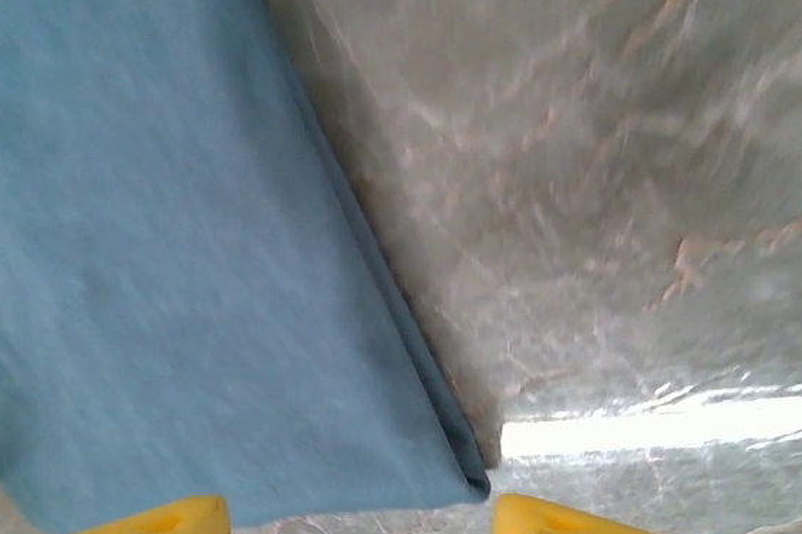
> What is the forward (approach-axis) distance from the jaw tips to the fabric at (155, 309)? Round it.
Close to 9 cm.
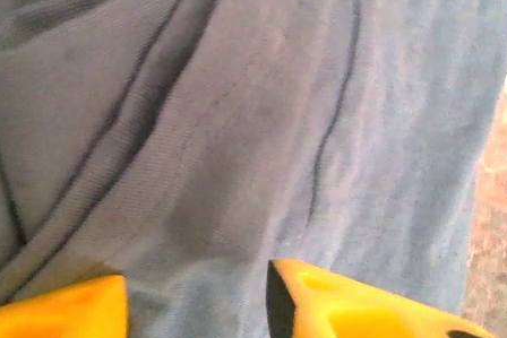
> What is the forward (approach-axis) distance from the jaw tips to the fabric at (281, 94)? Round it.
Close to 3 cm.
